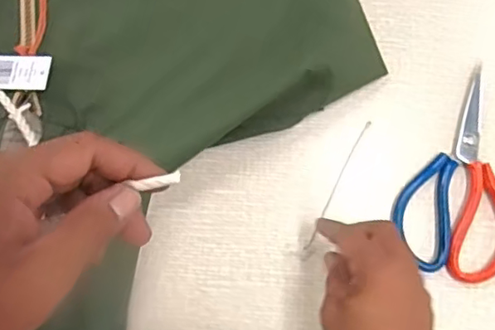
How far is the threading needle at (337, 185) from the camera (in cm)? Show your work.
Endpoints: (368, 121), (305, 249)
Physical size ≈ 12.9 cm
Size in the image = √((368 - 305)² + (249 - 121)²) = 143 px
Focal length ≈ 560 px
Distance = focal length · physical size / size in the image = 560 · 12.9 / 143 = 50.5 cm
